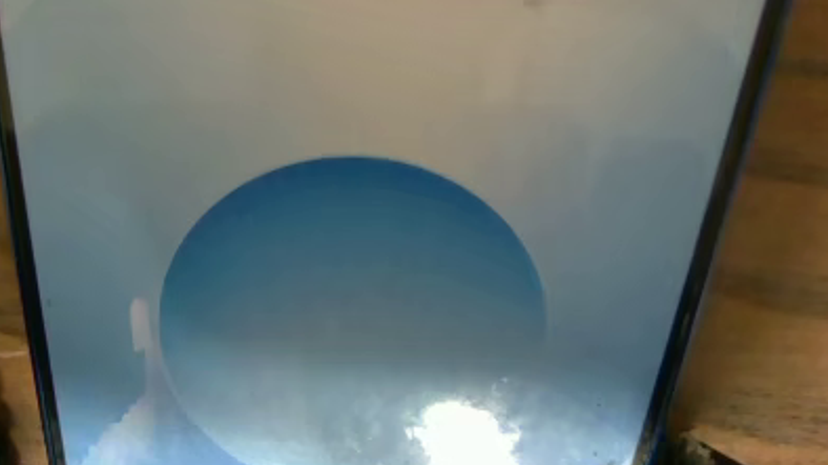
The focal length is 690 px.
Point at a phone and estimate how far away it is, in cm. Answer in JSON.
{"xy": [379, 74], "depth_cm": 6.7}
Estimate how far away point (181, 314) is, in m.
0.078
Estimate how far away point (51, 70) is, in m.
0.067
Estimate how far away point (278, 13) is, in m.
0.064
